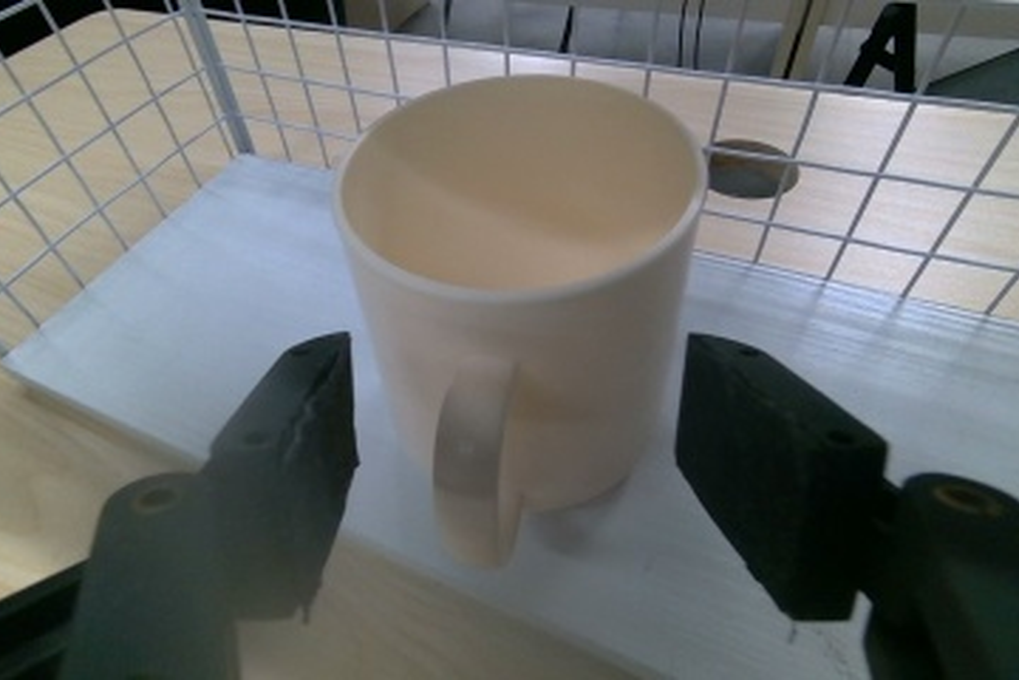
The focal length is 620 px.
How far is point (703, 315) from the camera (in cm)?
21.8
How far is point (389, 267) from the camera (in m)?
0.116
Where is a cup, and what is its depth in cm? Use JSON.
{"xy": [519, 185], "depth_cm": 17.5}
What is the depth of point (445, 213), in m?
0.175
